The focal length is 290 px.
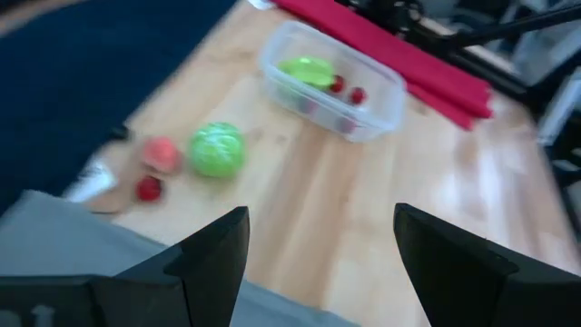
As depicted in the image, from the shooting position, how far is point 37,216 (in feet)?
0.631

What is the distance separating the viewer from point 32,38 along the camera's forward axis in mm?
278

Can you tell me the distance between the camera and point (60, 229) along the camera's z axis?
0.194 m

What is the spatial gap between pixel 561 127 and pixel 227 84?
0.618 metres

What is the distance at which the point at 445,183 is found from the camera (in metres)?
0.380

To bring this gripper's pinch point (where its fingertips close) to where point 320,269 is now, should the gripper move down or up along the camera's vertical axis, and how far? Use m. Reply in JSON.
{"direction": "down", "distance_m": 0.071}

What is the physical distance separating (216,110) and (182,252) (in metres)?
0.269

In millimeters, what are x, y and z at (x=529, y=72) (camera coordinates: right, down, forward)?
(497, -198, 612)

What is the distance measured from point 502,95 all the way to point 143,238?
0.690m

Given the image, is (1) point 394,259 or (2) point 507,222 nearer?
(1) point 394,259

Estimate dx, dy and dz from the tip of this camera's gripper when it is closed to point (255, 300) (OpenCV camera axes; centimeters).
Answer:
(-3.8, 7.9, 10.6)

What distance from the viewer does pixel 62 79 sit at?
0.876 feet

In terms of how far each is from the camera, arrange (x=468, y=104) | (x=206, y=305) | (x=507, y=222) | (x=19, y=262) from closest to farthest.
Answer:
(x=206, y=305) < (x=19, y=262) < (x=507, y=222) < (x=468, y=104)

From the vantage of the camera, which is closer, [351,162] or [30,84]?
[30,84]

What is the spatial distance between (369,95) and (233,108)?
8.19 inches

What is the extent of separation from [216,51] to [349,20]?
10.75 inches

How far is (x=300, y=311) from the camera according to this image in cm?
22.3

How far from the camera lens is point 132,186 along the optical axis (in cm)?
24.1

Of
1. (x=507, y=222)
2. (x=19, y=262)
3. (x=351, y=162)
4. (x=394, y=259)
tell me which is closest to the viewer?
(x=19, y=262)

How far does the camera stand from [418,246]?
8.9 cm

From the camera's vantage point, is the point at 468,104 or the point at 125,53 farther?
the point at 468,104

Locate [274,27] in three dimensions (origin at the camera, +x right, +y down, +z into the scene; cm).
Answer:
(-2.9, -21.3, 45.1)

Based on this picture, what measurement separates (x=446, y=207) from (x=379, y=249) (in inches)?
4.87

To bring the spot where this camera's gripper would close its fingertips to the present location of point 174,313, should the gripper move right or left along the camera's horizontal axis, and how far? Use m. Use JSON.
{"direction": "left", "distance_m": 0.033}

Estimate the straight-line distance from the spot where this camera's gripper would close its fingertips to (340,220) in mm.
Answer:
190

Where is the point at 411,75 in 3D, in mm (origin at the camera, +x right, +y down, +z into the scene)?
(197, -151, 488)

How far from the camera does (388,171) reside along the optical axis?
0.356 m
